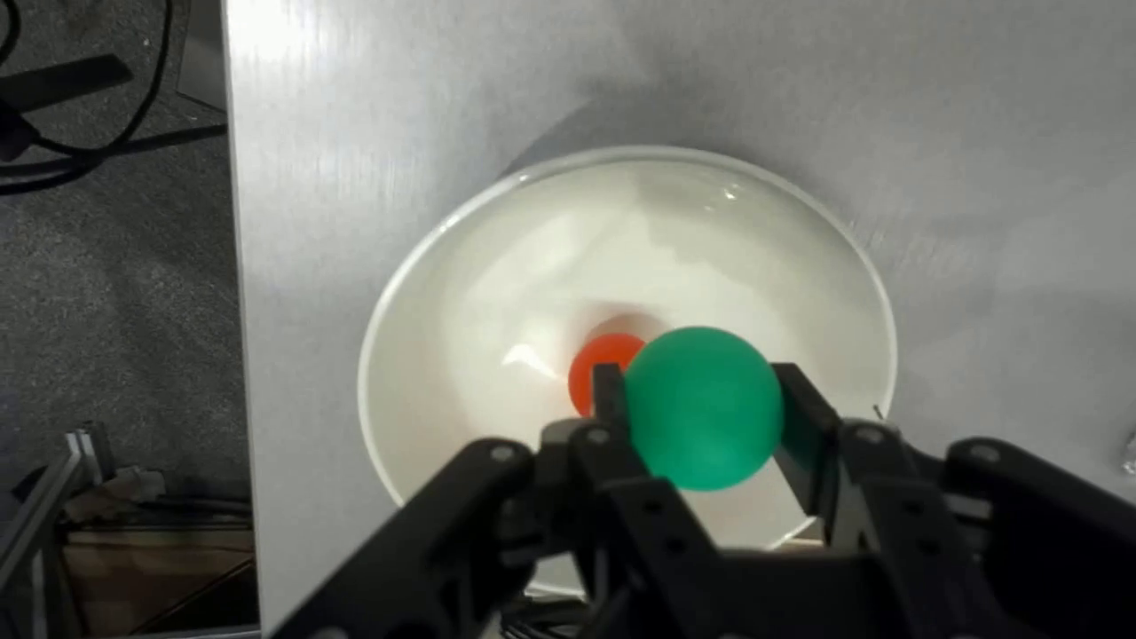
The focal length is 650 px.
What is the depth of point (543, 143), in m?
0.244
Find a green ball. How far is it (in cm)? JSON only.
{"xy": [705, 409], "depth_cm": 15.0}
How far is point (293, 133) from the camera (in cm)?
23.4
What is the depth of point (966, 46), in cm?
23.8
